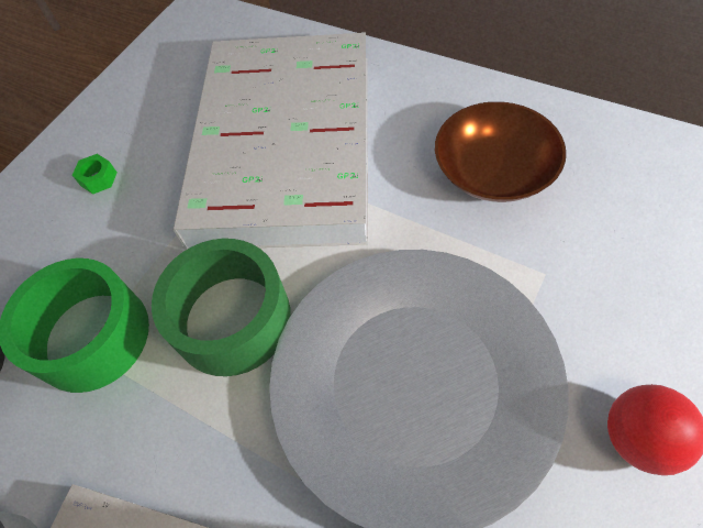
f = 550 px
> In this image, which is closer: the nut seen at (91, 168) or the ball seen at (656, 429)?
the ball
> In this image, which is closer: the book seen at (280, 144) or the plate seen at (419, 392)?
the plate
> In this image, which is closer: point (309, 47) or point (290, 397)?
point (290, 397)
> In this image, which is closer: point (501, 56) or point (28, 105)?
point (501, 56)
> Checking: how far is point (547, 443) from my camera right now? A rough figure will do.
14 inches
> How much is the distance from the nut seen at (91, 168) to the book seen at (280, 144)? A rough figure will do.
8 inches
> Distance between the ball seen at (656, 429) and the plate seen at (419, 392) please
A rough figure will do.
6 inches
